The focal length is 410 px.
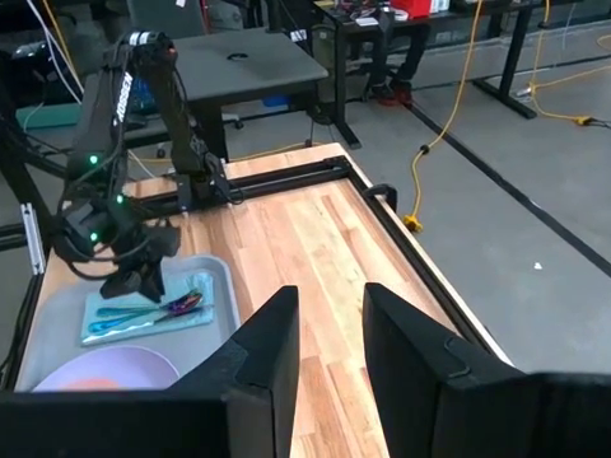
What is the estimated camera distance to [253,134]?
302.8 centimetres

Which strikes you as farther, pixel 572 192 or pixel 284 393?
pixel 572 192

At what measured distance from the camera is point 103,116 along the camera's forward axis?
23.08 inches

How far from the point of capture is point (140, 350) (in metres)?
0.65

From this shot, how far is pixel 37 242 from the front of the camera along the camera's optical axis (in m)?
0.85

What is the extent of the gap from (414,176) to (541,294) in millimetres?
1035

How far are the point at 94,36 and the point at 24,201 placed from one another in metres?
3.09

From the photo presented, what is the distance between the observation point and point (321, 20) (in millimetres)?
2705

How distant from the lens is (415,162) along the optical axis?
2.70 meters

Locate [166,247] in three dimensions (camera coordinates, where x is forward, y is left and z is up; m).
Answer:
(0.644, 0.221, -0.029)

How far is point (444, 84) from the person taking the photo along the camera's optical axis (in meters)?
3.63

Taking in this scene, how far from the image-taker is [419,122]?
3111mm

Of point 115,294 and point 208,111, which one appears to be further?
point 208,111

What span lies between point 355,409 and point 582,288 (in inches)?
66.73

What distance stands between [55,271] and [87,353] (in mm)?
257

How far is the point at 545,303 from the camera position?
1799 millimetres

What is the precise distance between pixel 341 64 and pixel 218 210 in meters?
2.02

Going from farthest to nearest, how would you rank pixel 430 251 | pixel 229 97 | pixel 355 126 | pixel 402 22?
pixel 355 126 → pixel 402 22 → pixel 430 251 → pixel 229 97

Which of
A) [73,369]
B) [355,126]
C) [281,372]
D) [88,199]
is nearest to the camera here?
[281,372]

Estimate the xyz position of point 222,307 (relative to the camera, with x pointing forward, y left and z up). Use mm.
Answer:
(745, 152, -142)

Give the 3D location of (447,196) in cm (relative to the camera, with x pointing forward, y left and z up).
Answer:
(241.1, -81.6, 18.7)

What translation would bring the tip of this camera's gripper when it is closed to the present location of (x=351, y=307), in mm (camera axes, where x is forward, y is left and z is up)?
(638, -77, -122)

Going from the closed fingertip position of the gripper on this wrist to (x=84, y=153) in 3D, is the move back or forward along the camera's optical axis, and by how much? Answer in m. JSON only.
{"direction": "forward", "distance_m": 0.454}

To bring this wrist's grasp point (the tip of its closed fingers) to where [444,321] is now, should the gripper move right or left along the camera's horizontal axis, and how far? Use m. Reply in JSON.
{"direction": "right", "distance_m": 0.231}

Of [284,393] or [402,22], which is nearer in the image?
[284,393]

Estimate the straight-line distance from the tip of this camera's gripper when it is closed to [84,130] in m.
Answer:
0.59

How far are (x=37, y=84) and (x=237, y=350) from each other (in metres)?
4.14
